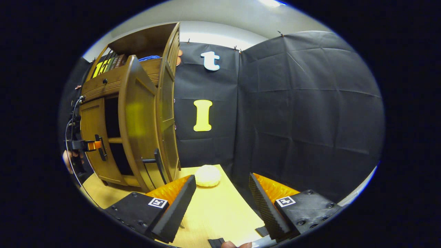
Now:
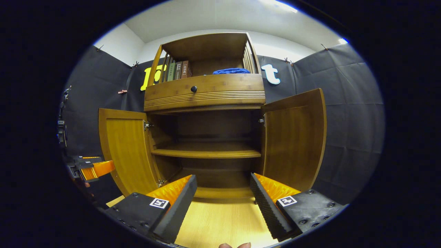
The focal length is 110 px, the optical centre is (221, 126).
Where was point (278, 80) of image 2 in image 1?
[217, 67]
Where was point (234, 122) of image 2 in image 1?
hidden
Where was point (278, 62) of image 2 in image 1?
[224, 49]
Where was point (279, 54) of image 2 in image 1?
[229, 43]
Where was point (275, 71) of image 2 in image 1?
[216, 58]
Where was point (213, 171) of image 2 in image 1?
hidden
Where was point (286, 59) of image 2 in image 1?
[235, 47]
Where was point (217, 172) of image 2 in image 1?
hidden
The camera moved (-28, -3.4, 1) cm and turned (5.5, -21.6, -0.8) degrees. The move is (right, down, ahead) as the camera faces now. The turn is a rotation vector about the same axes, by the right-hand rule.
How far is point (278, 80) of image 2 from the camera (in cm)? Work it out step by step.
Same point in image 1: (217, 67)
Lens distortion: too large to triangulate
Depth ~ 101.9 cm
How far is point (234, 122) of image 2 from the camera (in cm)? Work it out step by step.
Same point in image 1: hidden, so can't triangulate
Depth ~ 81.7 cm
